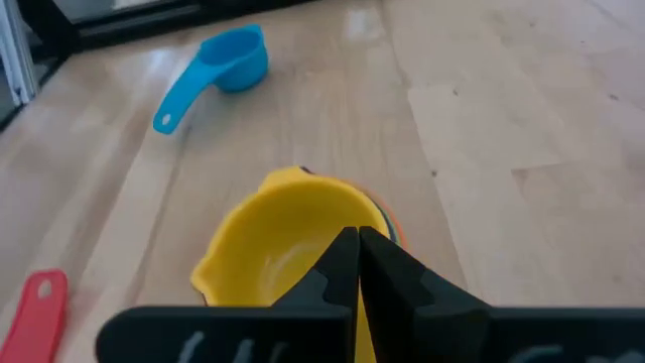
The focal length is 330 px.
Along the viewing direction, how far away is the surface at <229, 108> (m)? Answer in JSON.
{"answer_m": 0.293}
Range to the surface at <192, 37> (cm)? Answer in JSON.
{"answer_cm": 40.3}
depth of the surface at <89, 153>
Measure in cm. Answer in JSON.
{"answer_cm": 29.1}
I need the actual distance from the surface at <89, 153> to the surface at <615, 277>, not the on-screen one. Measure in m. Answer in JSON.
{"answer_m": 0.382}
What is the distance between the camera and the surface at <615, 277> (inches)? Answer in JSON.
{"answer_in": 6.0}
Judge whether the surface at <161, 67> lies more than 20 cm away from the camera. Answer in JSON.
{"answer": true}
